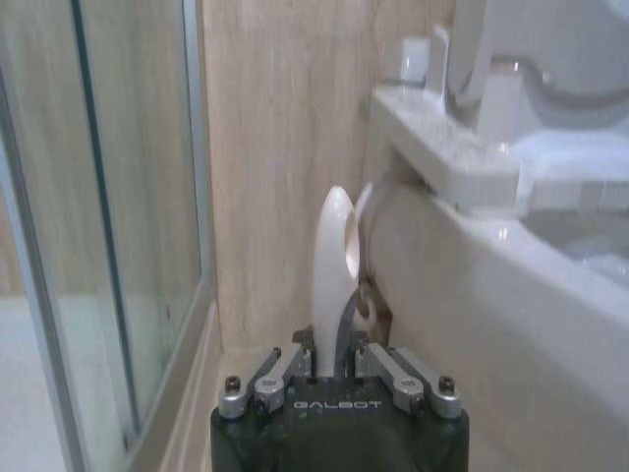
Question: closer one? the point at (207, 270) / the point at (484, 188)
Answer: Of the point at (207, 270) and the point at (484, 188), the lower depth value goes to the point at (484, 188).

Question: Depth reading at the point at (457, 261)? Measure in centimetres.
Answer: From where the picture was taken, the point at (457, 261) is about 41.2 centimetres away.

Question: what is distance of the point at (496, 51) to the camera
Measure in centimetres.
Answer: Measured from the camera, the point at (496, 51) is 39.7 centimetres away.

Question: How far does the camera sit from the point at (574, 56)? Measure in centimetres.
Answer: The point at (574, 56) has a depth from the camera of 39.7 centimetres.

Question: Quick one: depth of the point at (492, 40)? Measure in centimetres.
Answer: The estimated depth of the point at (492, 40) from the camera is 39.1 centimetres.

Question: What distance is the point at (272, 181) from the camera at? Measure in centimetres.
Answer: The depth of the point at (272, 181) is 71.3 centimetres.

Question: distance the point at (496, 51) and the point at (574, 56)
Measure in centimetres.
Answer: Straight-line distance, the point at (496, 51) to the point at (574, 56): 9.7 centimetres.

